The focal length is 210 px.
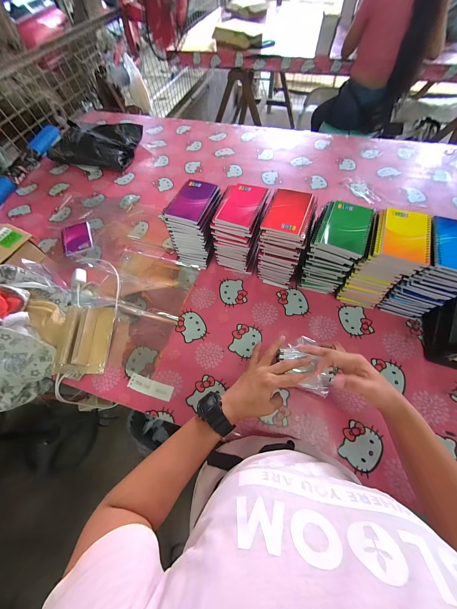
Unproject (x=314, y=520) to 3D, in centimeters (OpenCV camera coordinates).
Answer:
(7.7, 19.2, 18.8)

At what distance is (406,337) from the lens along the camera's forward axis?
0.500 meters

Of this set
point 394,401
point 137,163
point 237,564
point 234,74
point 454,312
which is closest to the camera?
point 237,564

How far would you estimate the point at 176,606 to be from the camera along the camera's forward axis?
14.2cm

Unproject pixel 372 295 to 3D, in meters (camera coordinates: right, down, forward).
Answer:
(0.344, -0.021, 0.504)

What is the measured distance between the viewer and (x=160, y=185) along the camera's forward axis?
0.813 metres

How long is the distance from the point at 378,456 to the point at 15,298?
0.845 metres

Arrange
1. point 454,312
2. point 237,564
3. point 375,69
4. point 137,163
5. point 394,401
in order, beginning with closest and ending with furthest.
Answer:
point 237,564, point 394,401, point 454,312, point 137,163, point 375,69

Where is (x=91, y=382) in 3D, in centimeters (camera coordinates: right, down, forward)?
(-32.3, 18.5, 49.8)

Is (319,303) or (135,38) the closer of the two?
(319,303)

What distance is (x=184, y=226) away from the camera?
1.626 feet

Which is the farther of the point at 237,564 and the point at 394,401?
the point at 394,401

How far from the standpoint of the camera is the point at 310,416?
1.446ft

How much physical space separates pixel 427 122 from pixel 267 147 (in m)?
1.806

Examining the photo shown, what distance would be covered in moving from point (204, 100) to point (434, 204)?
7.766 ft

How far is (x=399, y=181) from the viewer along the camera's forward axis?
75.9cm

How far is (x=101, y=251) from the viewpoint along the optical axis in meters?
0.678

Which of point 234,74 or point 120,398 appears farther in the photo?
point 234,74

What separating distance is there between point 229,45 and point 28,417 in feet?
8.433

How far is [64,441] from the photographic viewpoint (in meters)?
1.168

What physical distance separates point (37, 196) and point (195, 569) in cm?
116.1

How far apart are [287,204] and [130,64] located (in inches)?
62.03

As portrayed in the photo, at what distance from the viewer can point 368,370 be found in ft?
1.020
